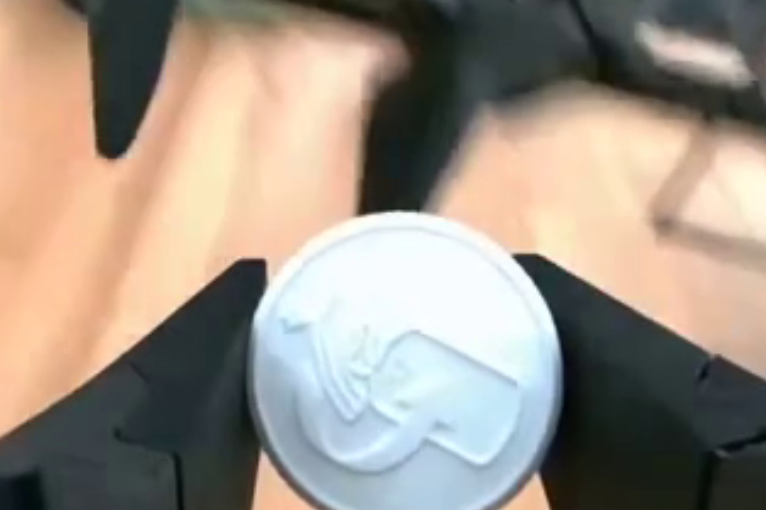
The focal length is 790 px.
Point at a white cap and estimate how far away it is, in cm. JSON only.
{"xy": [408, 352], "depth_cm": 8.1}
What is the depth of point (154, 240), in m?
0.422
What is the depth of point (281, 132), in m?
0.535
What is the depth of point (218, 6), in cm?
65.5
